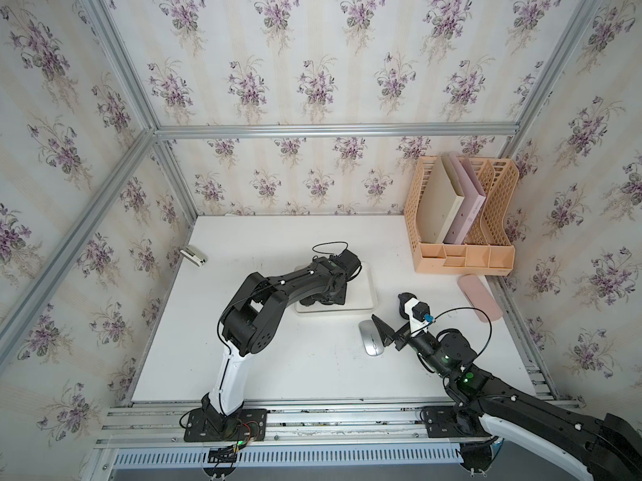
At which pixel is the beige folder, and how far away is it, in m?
(439, 201), 1.018 m
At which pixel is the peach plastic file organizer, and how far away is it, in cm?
(487, 248), 101.5 cm
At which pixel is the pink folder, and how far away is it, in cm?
(473, 201), 88.2 cm
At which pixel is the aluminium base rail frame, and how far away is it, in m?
(378, 440), 0.726 m
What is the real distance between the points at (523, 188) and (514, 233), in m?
0.157
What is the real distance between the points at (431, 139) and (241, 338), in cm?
90.4
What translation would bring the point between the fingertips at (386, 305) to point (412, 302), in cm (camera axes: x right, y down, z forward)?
3.8, -2.9, -10.3
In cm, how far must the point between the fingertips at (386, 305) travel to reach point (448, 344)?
19.2
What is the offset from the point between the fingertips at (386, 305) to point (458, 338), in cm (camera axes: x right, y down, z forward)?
11.9, 3.5, -15.4
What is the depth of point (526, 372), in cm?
83.6
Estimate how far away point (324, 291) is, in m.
0.694
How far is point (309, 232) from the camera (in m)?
1.266
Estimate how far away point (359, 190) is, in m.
1.196
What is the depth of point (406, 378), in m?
0.823
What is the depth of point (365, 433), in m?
0.735
